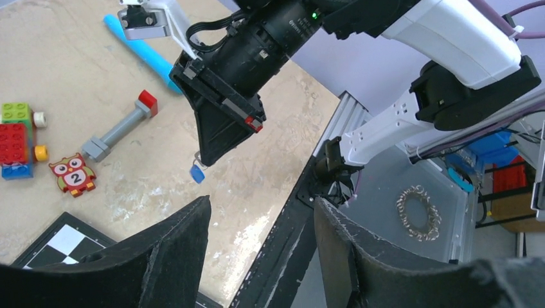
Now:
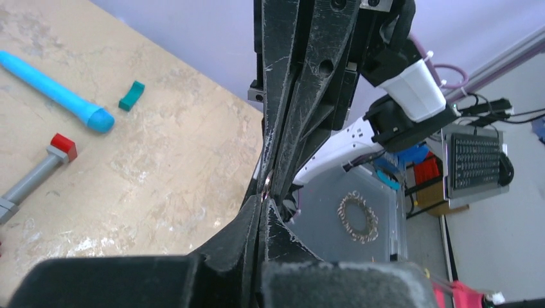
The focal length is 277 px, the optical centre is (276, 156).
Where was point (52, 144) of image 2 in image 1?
[139, 99]
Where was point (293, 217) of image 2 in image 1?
[348, 201]
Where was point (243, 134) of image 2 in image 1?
[309, 111]
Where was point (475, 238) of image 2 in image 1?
out of view
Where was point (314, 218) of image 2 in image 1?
[370, 206]
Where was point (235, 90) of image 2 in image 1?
[305, 66]
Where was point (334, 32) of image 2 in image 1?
moved
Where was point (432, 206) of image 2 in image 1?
[510, 219]
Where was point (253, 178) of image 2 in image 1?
[313, 155]
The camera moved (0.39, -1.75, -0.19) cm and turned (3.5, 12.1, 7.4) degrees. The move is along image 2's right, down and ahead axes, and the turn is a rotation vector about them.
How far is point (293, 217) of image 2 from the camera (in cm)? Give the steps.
Match in image 1: (348, 201)
Lens distortion: small
With the camera's turn undone = (348, 201) rotated by (-3.5, -12.1, -7.4) degrees = (295, 211)
Parallax in y = 211 - 217 = -6 px, too small to triangulate
Depth by eye ≈ 73.6 cm
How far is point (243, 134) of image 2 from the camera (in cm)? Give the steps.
Match in image 1: (309, 111)
Lens distortion: small
With the camera's turn undone = (309, 111) rotated by (-3.5, -12.1, -7.4) degrees = (245, 128)
Parallax in y = 128 - 134 = -6 px, too small to triangulate
Depth by eye ≈ 79.1 cm
